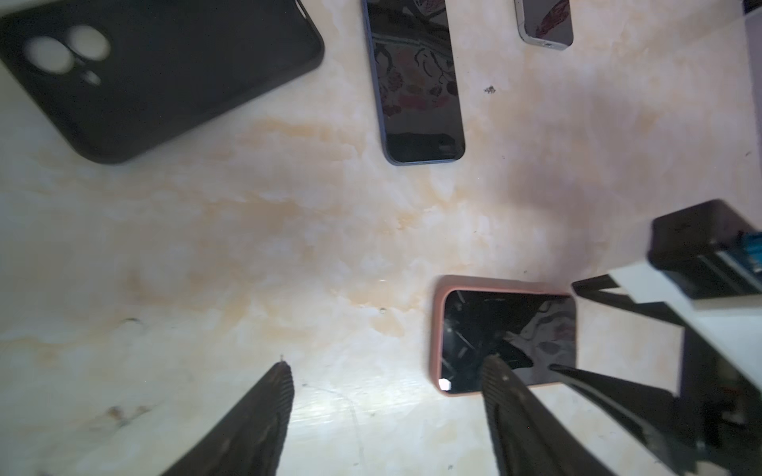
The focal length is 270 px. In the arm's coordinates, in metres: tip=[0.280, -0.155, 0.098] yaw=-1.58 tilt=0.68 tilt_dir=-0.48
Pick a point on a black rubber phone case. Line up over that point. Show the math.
Black rubber phone case: at (199, 55)
Where the gripper would land: (336, 325)
Gap right in the image ~ -0.086 m
Gap up in the image ~ 0.154 m
Image right, in the arm's axes = (cos(yaw), sin(yaw)) = (cos(-1.58), sin(-1.58)) = (-0.009, -1.000)
Image up, in the arm's axes = (-sin(yaw), cos(yaw)) = (1.000, -0.009)
Move = gap right * image right + gap up * image up = -0.086 * (-0.009, -1.000) + 0.154 * (1.000, -0.009) = (0.155, 0.085) m
Target = tip + move = (0.280, -0.155) + (0.155, 0.085) = (0.435, -0.070) m
Length of the move = sqrt(0.155**2 + 0.085**2) = 0.177 m
Lined up before the move (within 0.02 m)? 0.177 >= 0.02, so no
